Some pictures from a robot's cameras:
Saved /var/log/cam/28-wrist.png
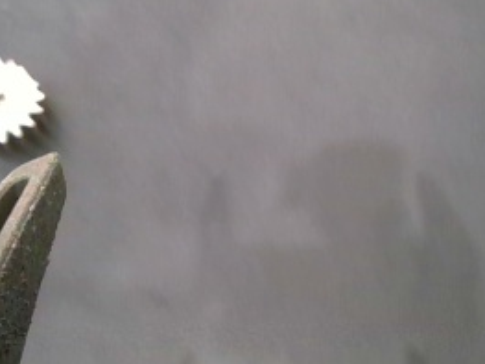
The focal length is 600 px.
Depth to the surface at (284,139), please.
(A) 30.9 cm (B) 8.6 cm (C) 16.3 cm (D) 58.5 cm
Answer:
(A)
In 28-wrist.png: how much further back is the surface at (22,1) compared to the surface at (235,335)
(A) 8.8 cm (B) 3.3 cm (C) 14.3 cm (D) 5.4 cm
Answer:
(A)
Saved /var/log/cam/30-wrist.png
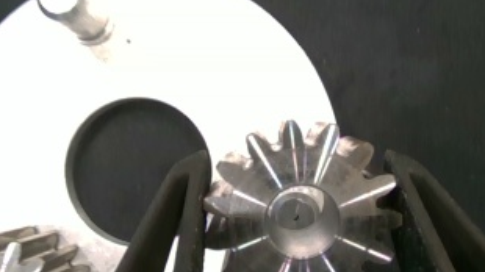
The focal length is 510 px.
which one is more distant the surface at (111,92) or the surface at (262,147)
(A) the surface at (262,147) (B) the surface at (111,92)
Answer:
(B)
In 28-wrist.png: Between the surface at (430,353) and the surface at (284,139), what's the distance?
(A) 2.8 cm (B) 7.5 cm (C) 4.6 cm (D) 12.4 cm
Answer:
(D)
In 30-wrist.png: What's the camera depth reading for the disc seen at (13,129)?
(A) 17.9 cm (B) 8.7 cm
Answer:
(A)
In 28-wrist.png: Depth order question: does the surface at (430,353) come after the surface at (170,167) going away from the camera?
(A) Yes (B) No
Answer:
(B)
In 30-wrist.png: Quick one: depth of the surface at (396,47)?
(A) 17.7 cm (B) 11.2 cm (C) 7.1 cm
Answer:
(A)
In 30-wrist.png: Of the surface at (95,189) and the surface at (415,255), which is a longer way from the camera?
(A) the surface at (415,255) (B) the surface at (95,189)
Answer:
(B)
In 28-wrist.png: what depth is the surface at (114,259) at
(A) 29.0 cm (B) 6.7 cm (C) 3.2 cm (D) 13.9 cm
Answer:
(A)
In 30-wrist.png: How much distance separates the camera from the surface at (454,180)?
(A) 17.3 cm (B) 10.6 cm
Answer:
(A)
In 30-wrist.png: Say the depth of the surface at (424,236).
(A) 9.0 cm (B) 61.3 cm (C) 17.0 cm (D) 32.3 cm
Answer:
(A)
